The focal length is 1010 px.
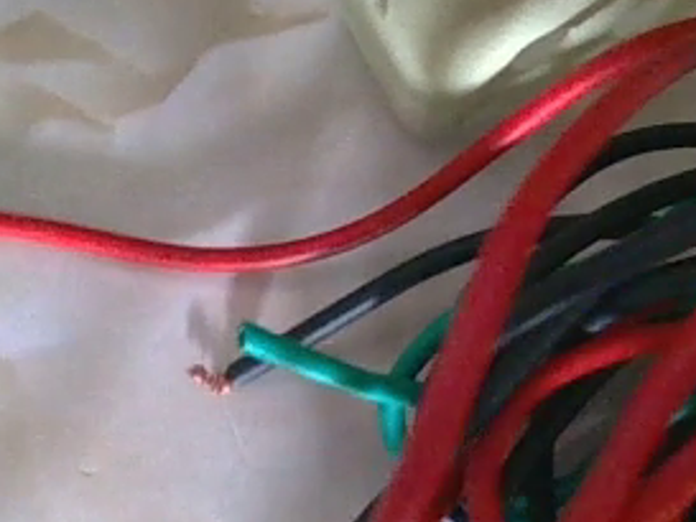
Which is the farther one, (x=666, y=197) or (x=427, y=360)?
(x=427, y=360)

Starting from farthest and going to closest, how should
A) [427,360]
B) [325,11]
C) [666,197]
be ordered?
[325,11]
[427,360]
[666,197]

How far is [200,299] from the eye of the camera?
0.435 feet

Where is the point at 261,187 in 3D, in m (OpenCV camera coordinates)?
(-0.011, -0.010, 0.138)

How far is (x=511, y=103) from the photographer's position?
138 mm

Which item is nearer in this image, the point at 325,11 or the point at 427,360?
the point at 427,360

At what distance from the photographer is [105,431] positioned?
12.6cm

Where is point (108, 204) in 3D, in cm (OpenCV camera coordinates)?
(-3.1, -0.7, 13.6)

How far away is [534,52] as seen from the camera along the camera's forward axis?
12.2cm

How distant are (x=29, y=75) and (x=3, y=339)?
37mm

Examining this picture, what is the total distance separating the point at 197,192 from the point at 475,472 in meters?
0.060

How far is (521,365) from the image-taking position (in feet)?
0.314

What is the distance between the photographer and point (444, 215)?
13.9 cm

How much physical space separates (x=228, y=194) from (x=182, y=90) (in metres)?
0.017

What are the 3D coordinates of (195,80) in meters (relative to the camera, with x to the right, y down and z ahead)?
(-0.021, -0.025, 0.142)

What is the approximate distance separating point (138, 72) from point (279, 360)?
0.047 metres

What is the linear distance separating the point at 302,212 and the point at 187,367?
2.6 centimetres

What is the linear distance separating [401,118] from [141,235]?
39 mm

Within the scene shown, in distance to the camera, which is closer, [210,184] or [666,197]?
[666,197]

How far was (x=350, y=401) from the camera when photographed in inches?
5.09

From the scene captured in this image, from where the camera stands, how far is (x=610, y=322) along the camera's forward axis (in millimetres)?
98

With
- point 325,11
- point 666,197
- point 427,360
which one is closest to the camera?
point 666,197

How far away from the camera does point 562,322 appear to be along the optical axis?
3.74 inches
